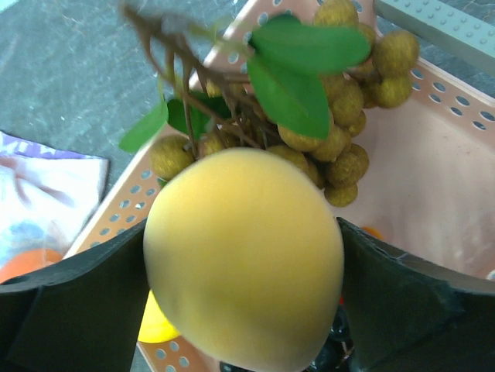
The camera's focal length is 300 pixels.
Q: Pushing the yellow fruit near 244,259 over toward the orange fruit near 33,260: left or right, camera view?
A: left
Q: If this image were mirrored left-to-right, would the orange fruit near 33,260 then be to the left or right of the yellow fruit near 244,259?
A: right
Q: Does the yellow fruit near 244,259 miss out on being the less distant of it and the orange fruit near 33,260 from the lens?
A: no
